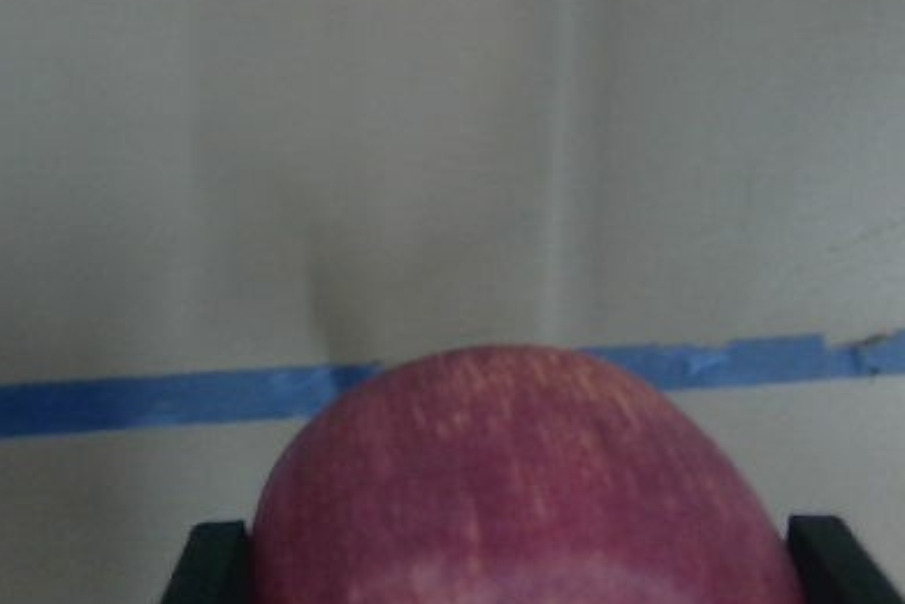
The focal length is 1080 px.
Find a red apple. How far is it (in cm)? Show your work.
Pixel: (502, 540)
Opposite edges: (254, 536), (778, 536)
Size in the image = 778 - 254 = 524 px
Real size ≈ 7.4 cm
Depth = focal length * real size / size in the image = 1080 * 7.4 / 524 = 15.3 cm
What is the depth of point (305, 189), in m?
0.19
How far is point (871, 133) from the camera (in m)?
0.21
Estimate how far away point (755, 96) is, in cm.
20.8
